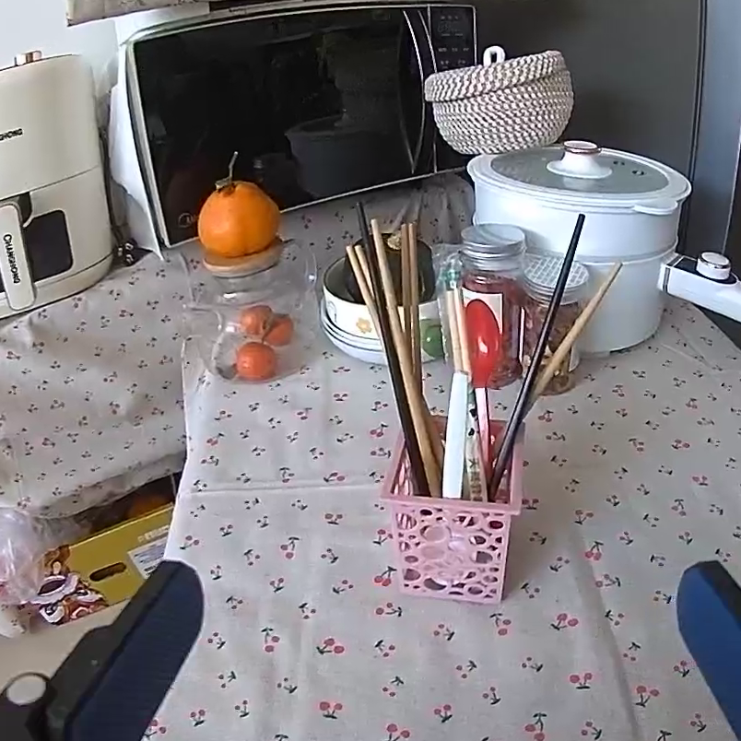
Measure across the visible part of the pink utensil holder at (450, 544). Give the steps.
Real size ≈ 6.7 cm
Edges: (392, 519), (511, 524)
Size in pixels = √((511 - 392)² + (524 - 519)²) = 119 px
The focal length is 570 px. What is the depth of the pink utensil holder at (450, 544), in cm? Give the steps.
Distance = focal length × real size / size in pixels = 570 × 6.7 / 119 = 32.1 cm
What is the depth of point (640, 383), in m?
0.541
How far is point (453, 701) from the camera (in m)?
0.300
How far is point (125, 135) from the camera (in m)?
0.506
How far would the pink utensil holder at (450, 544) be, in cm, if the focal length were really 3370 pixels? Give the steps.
Distance = focal length × real size / size in pixels = 3370 × 6.7 / 119 = 189.7 cm
